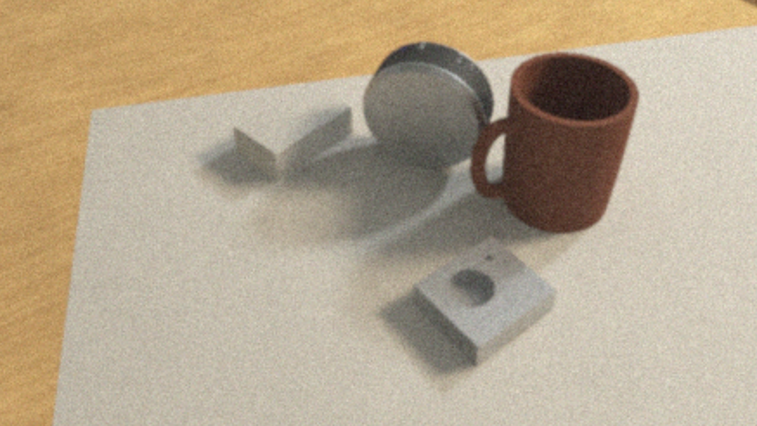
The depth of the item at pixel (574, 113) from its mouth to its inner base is 85 mm.
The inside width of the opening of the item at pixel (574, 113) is 67 mm.
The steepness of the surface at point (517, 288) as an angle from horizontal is 0 degrees.
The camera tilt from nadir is 45 degrees.
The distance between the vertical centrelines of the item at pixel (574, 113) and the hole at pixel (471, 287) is 113 mm.
